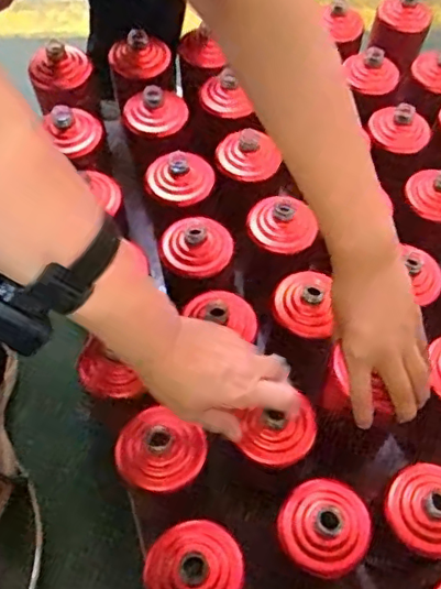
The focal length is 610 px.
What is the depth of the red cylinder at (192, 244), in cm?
68.4
